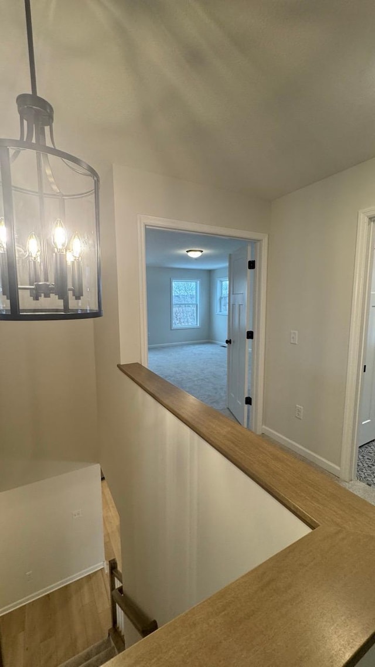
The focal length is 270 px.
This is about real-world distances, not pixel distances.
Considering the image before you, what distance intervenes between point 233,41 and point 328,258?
1.59 m

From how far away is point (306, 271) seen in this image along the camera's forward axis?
237cm

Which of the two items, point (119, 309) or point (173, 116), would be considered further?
point (119, 309)

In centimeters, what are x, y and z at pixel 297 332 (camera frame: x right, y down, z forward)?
(101, -1, 249)

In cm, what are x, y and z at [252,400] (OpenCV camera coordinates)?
(69, 70, 289)

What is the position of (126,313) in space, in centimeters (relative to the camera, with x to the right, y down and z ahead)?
(-47, -15, 213)

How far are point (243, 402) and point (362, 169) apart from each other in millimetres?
2300

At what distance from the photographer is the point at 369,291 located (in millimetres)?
2057

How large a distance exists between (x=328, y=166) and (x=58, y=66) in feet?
5.87

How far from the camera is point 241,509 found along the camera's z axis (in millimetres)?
895

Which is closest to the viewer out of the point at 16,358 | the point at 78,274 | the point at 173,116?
the point at 78,274

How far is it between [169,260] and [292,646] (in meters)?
6.48

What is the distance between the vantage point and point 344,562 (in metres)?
0.58

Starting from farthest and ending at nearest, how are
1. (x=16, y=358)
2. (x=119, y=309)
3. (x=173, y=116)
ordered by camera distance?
(x=16, y=358), (x=119, y=309), (x=173, y=116)

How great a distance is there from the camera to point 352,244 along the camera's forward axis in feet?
6.66

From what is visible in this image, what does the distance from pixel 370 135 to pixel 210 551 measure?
2.34 meters

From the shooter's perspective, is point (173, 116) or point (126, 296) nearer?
point (173, 116)

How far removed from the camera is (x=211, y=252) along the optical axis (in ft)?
18.2

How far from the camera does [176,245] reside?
15.4 feet

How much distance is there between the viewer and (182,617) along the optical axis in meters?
0.48

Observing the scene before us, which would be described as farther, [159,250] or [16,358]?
[159,250]

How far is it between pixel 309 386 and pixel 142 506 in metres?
1.65

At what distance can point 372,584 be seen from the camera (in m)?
0.54
